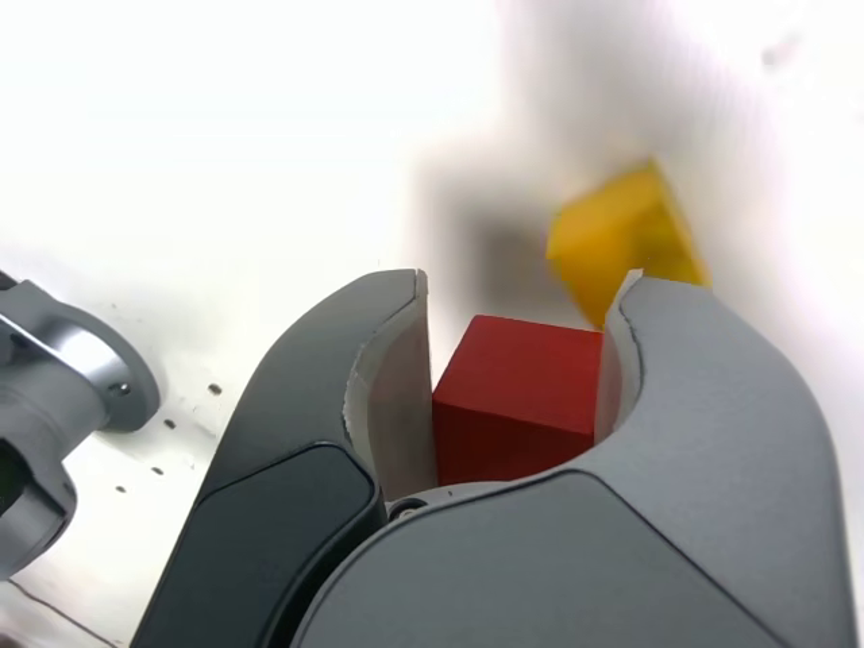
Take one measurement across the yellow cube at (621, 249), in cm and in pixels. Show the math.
True span ~ 4.1 cm
Opposite edges: (562, 278), (682, 221)
Span in the image = sqrt((682 - 562)**2 + (278 - 221)**2) = 133 px
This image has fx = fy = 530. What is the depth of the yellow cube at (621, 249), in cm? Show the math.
Distance from the camera = focal length * true span / span in the image = 530 * 4.1 / 133 = 16.3 cm
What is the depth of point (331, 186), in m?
0.231
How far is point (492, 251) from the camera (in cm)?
22.8
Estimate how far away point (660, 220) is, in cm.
16.1
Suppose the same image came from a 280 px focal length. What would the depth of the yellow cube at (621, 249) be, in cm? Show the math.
Distance from the camera = focal length * true span / span in the image = 280 * 4.1 / 133 = 8.6 cm
